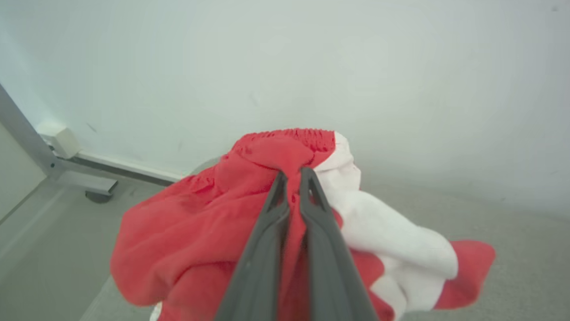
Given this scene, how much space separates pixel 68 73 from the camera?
1.658 ft

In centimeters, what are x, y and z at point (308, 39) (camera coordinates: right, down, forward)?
(3.6, -18.8, 37.3)

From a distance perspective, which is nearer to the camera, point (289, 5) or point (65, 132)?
point (289, 5)

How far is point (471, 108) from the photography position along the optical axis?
1.231ft

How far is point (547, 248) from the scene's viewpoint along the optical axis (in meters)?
0.323

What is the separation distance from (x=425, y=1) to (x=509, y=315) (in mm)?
397

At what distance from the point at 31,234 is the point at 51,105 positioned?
0.322m

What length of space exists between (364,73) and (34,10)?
2.023ft

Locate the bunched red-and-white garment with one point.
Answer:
(197,237)

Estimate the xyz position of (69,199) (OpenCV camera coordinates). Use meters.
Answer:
(-0.583, 0.106, 0.638)

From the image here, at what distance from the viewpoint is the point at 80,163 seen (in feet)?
2.195

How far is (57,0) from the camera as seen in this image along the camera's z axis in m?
0.417

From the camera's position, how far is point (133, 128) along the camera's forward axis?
556 millimetres

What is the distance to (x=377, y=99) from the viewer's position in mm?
401

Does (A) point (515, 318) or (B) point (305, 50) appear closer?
(A) point (515, 318)

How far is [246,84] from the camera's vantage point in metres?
0.437

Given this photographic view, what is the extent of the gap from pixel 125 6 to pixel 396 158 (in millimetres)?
549

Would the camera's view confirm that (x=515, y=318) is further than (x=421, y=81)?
No
